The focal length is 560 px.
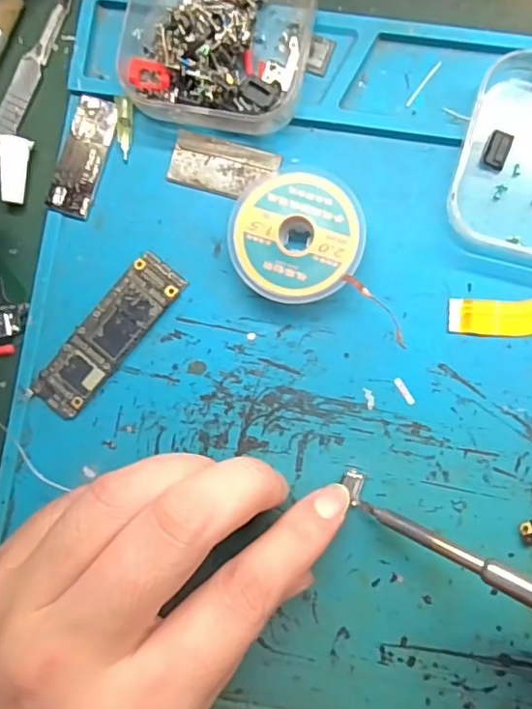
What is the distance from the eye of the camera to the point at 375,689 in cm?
18.7

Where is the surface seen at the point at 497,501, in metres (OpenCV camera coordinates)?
(0.080, 0.051, 0.187)

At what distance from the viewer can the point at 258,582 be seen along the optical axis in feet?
0.525

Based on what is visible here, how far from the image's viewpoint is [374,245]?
197 mm

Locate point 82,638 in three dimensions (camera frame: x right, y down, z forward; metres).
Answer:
(-0.045, 0.069, 0.141)

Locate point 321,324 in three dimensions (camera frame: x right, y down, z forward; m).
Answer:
(0.020, -0.011, 0.198)

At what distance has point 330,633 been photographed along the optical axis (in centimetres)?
19.0

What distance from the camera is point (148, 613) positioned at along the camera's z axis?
0.149m

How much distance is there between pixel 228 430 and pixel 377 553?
6.7 cm

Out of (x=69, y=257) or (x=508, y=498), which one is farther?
(x=69, y=257)

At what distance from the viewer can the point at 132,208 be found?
209 mm

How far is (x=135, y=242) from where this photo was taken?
0.684ft

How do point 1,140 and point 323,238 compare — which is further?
point 1,140

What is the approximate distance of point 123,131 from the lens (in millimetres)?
208

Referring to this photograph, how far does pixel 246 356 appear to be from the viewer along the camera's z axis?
0.200 m

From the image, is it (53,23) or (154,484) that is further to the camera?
(53,23)

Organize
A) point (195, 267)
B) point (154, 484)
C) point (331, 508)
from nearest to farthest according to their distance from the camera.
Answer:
1. point (154, 484)
2. point (331, 508)
3. point (195, 267)

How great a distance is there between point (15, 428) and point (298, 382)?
102 millimetres

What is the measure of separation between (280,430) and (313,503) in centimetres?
2.8

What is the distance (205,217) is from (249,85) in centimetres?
4.8

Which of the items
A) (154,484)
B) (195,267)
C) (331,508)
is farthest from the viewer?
(195,267)
